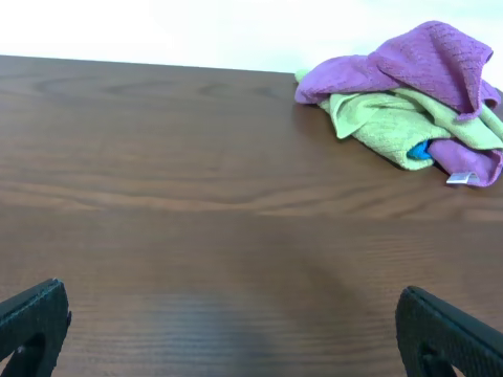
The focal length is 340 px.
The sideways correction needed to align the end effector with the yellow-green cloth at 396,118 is 0.196 m right.
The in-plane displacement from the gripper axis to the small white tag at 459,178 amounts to 0.253 m right and 0.076 m down.
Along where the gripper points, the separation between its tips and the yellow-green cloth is 0.329 m.
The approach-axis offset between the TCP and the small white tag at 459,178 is 0.274 m.
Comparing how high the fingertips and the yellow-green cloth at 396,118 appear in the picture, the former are lower.
